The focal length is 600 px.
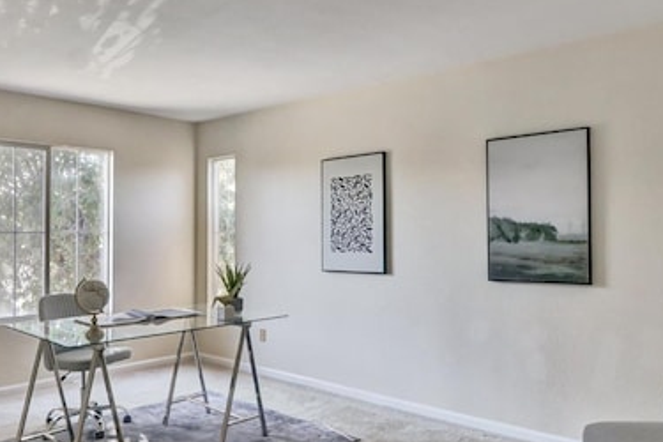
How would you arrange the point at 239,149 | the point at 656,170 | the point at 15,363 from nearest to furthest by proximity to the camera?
the point at 656,170, the point at 15,363, the point at 239,149

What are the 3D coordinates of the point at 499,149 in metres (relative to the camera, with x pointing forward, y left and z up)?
(3.89, -1.07, 0.46)

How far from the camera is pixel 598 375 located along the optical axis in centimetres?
352

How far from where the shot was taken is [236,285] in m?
4.02

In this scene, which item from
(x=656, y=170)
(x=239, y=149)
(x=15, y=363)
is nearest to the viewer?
(x=656, y=170)

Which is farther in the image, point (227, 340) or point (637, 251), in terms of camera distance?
point (227, 340)

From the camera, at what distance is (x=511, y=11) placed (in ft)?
10.2

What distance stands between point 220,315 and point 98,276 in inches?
79.1

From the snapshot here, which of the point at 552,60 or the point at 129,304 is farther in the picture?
the point at 129,304

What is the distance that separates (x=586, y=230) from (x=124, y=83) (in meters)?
3.37

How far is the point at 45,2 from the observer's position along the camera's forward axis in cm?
286

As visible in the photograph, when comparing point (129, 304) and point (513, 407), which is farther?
point (129, 304)

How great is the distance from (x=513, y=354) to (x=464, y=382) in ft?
1.37

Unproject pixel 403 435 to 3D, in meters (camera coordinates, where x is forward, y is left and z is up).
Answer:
(3.83, -0.45, -1.36)

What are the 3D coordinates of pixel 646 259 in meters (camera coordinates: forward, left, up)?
(3.37, -1.72, -0.21)

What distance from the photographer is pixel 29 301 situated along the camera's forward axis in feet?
15.6

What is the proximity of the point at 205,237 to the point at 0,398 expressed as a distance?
90.5 inches

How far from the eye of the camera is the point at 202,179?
602 centimetres

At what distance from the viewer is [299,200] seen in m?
5.14

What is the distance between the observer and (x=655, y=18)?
3.25m

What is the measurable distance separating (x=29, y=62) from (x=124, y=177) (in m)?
1.72

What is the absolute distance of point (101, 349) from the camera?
2971 millimetres

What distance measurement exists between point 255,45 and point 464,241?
188 cm
